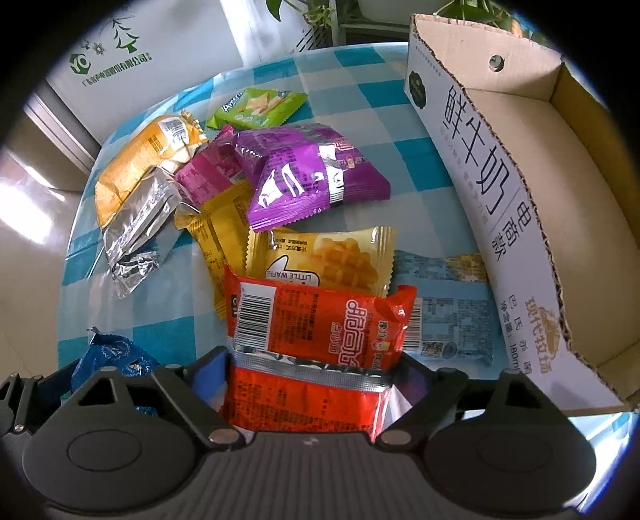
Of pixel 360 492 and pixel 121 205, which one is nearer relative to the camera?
pixel 360 492

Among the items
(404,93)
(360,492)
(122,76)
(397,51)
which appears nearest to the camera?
(360,492)

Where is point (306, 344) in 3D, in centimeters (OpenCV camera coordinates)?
(-0.2, 2.9, 11.9)

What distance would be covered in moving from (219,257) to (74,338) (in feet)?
0.546

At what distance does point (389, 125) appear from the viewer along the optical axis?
229 millimetres

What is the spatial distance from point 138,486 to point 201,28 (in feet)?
1.413

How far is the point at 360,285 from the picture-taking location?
15.4 centimetres

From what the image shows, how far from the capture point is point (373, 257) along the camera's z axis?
15.4cm

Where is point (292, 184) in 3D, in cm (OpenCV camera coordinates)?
(-1.0, -4.9, 16.0)

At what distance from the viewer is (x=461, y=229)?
7.11 inches

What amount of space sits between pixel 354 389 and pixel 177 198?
0.517 feet

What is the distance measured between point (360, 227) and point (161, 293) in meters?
0.148

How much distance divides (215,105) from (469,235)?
11.65 inches

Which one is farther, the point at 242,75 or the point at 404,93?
the point at 242,75

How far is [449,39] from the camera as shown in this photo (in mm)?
174

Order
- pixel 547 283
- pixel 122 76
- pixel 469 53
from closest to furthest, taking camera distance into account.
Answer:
pixel 547 283 < pixel 469 53 < pixel 122 76

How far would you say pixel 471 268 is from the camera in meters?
0.159

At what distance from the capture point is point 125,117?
458mm

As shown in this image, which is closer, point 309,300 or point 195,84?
point 309,300

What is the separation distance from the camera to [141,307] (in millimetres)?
195

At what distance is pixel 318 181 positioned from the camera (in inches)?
6.49

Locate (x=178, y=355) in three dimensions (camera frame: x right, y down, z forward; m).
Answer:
(-0.087, 0.053, 0.177)

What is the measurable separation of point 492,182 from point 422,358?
10.0 centimetres
